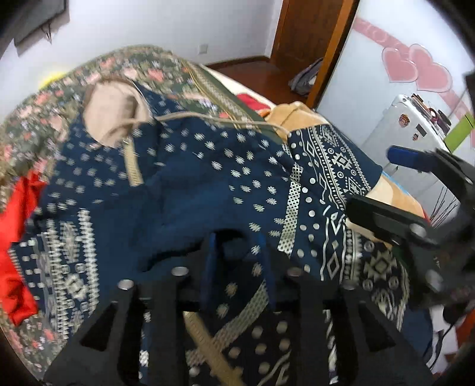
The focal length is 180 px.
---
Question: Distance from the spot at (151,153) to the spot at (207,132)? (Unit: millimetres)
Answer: Around 81 mm, point to point.

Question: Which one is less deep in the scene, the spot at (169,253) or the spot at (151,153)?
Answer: the spot at (169,253)

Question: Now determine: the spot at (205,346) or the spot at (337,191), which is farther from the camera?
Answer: The spot at (337,191) is farther.

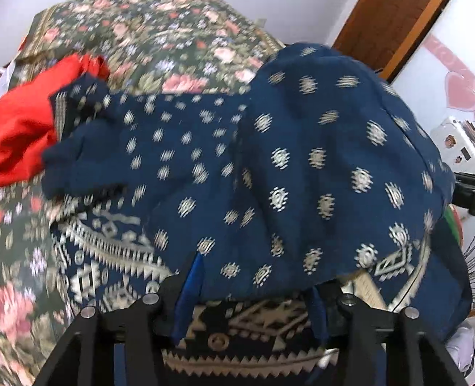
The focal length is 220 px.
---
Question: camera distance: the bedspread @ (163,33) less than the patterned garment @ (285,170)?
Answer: No.

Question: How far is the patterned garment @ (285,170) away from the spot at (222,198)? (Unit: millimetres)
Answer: Roughly 59 mm.

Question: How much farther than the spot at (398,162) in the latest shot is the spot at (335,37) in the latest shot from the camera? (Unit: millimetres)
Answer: Looks like 1541 mm.

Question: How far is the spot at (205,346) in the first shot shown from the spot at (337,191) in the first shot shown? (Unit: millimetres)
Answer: My estimate is 245 mm.

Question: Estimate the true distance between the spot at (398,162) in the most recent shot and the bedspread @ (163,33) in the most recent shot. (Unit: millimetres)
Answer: ~469 mm

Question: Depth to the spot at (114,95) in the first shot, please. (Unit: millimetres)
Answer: 217 mm.

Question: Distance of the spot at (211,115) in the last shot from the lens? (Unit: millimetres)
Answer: Depth: 233 mm.

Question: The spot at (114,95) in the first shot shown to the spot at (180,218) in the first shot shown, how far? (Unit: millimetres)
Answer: approx 238 mm

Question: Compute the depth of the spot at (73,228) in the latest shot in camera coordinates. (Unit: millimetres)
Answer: Maybe 172 mm.

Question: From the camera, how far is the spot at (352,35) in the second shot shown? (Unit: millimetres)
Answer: Estimated at 1447 mm.

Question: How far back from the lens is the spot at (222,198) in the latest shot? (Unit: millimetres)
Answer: The depth is 156 mm.

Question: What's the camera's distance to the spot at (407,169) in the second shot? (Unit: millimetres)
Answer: Estimated at 81 mm.

